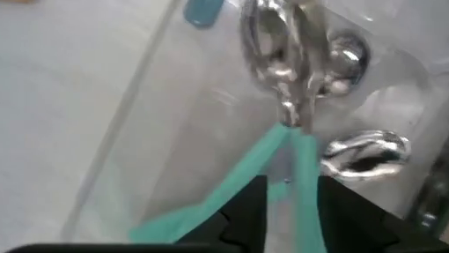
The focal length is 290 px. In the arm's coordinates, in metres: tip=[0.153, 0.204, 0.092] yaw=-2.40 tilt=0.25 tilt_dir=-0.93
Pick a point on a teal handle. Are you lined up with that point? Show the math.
Teal handle: pixel (205, 2)
Going straight down, the gripper lands at: (277, 154)
Gap right in the picture ≈ -0.049 m
Gap up in the picture ≈ 0.102 m
Picture right, in the arm's axes = (cos(yaw), sin(yaw)) = (cos(-2.40), sin(-2.40)) = (-0.737, -0.675)
Picture up, in the arm's axes = (-sin(yaw), cos(yaw)) = (0.675, -0.737)
Move = gap right × picture right + gap up × picture up = -0.049 × (-0.737, -0.675) + 0.102 × (0.675, -0.737) = (0.105, -0.042) m
Goal = tip + move = (0.153, 0.204) + (0.105, -0.042) = (0.258, 0.162) m
Length of the move = √(0.105² + (-0.042)²) = 0.113 m
Lined up (within 0.02 m)? 0.113 ≥ 0.02, so no
